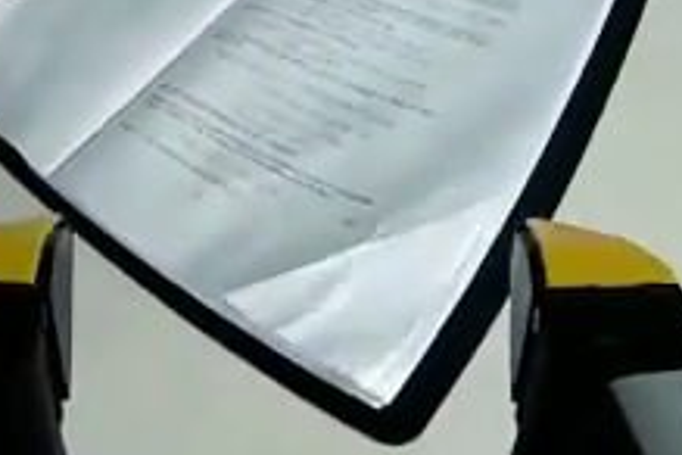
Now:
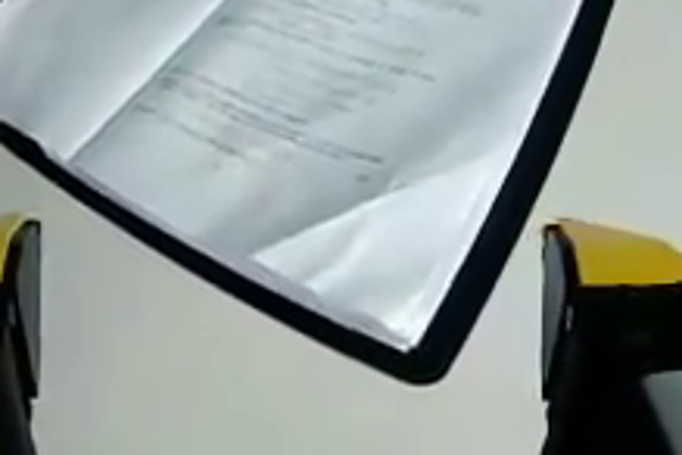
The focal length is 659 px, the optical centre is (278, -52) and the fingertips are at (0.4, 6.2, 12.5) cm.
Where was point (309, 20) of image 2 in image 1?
[308, 42]
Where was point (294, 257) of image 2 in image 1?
[270, 300]
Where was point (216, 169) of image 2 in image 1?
[197, 198]
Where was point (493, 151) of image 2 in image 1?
[490, 198]
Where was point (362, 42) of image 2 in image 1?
[363, 69]
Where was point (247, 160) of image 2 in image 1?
[230, 191]
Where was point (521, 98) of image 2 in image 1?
[526, 141]
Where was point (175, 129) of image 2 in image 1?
[158, 151]
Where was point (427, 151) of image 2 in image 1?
[420, 195]
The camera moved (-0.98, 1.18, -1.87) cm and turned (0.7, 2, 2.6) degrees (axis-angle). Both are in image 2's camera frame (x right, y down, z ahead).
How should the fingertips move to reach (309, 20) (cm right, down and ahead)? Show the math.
Match in image 1: (308, 42)
Lens distortion: small
Without the rotation = (308, 42) rotated by (-0.7, -2, -2.6) degrees = (289, 49)
Disparity in y = 49 − 20 = 29 px
Pixels from centre = 49 − (-52) = 101 px
Depth = (focal length × move down − pixels from centre × move ahead) / disparity = (659 × 1.18 − 101 × (-1.87)) / 29 = (777.62 − (-188.87)) / 29 = 966.49 / 29 = 33.3 cm
Right of the camera = (x − centre x) × depth / focal length = (309 − 278) × 33.3 / 659 = 1.6 cm
Down from the camera = (y − centre y) × depth / focal length = (20 − (-52)) × 33.3 / 659 = 3.6 cm
From the fingertips = (right, down, depth) − fingertips = (1.6, 3.6, 33.3) − (0.4, 6.2, 12.5) = (1.2, -2.6, 20.8) cm
Between the fingers? no
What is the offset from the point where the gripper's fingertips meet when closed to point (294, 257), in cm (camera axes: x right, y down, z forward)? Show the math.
Match in image 1: (270, 300)
Lens distortion: too large to triangulate
Depth by eye ≈ 22.3 cm
Right of the camera ≈ 0.6 cm
Down from the camera ≈ 11.3 cm
From the fingertips = (right, down, depth) − fingertips = (0.6, 11.3, 22.3) − (0.4, 6.2, 12.5) = (0.2, 5.1, 9.8) cm
Between the fingers? no
